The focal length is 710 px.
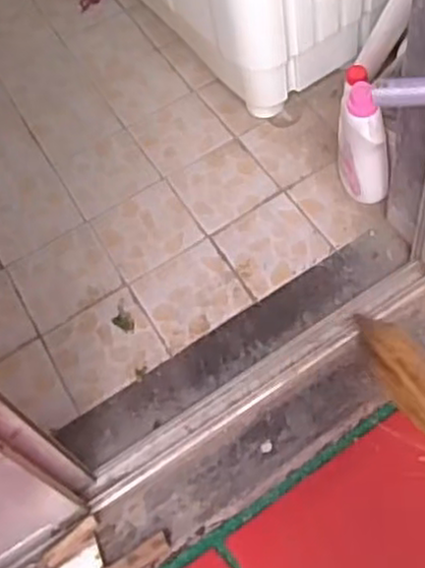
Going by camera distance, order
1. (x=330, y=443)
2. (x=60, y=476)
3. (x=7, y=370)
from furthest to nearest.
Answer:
(x=7, y=370)
(x=330, y=443)
(x=60, y=476)

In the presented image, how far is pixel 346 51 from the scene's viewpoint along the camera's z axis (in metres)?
1.744

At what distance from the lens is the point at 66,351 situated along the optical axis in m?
1.595

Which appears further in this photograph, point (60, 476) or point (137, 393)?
point (137, 393)

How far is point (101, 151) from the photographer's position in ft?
6.139

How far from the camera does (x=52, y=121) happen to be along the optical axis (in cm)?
196.9

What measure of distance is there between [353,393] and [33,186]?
38.03 inches

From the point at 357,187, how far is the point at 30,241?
79.7 cm

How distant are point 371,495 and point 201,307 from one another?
1.669ft

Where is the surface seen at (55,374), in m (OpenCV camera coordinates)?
(-0.320, 0.177, 1.574)

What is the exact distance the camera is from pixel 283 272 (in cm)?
159.7

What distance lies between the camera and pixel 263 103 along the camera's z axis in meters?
1.754

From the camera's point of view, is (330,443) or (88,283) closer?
(330,443)

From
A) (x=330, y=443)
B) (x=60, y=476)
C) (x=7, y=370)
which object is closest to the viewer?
(x=60, y=476)

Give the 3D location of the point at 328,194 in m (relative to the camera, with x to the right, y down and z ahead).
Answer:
(0.279, -0.217, 1.684)

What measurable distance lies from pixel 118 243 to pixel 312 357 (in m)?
0.545

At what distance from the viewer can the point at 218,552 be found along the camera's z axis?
1429 millimetres

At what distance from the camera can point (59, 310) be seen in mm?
1645

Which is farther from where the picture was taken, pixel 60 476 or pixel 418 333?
pixel 418 333

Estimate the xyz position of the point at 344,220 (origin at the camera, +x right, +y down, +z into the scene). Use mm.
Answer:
(310, -149, 1639)

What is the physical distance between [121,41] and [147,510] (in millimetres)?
1311

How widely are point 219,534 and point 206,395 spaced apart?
25.1 centimetres

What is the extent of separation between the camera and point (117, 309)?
5.313 ft
